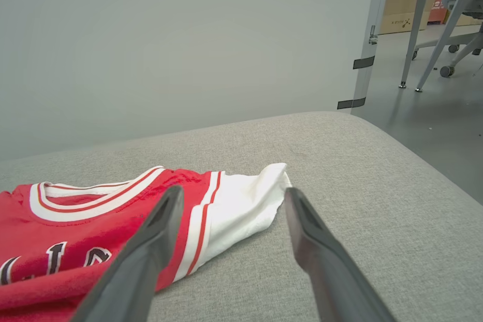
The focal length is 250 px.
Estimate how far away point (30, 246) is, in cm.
23.5
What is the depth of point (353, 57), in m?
0.56
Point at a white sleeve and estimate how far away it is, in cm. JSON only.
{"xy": [243, 209], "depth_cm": 22.2}
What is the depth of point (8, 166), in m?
0.40
